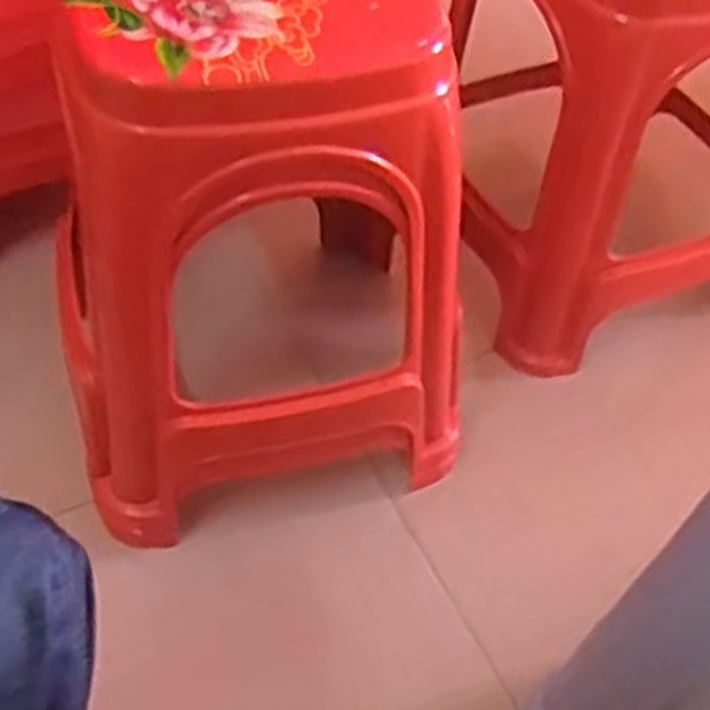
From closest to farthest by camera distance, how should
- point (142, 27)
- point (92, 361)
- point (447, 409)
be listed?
point (142, 27), point (92, 361), point (447, 409)

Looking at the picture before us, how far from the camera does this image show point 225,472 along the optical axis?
86.4cm

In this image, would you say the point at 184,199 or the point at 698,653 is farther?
the point at 184,199

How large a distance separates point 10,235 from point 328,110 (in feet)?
1.618

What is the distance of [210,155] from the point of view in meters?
0.669

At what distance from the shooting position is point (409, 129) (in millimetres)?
717

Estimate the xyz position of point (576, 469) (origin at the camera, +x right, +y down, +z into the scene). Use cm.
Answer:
(21.8, 11.3, 103.3)

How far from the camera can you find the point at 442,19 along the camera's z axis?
0.720 m

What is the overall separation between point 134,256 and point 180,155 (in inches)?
4.00

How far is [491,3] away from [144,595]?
0.730 m

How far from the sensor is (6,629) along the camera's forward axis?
0.495 meters

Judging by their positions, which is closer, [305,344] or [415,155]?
[415,155]

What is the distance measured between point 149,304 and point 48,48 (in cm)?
33.0

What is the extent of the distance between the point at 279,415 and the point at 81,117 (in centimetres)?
29.2

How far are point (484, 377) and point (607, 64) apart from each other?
0.351 metres

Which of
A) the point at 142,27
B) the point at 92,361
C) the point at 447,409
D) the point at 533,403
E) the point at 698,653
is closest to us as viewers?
the point at 698,653

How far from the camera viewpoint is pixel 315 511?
959 mm

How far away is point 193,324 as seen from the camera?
126.9 centimetres

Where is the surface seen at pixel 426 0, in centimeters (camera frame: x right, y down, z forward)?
(4.9, -24.5, 71.3)

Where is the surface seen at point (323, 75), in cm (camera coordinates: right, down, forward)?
(-2.0, -17.7, 65.6)

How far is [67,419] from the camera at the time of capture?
3.456ft

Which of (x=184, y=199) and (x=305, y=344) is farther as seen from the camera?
(x=305, y=344)

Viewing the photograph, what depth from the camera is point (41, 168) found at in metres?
1.005
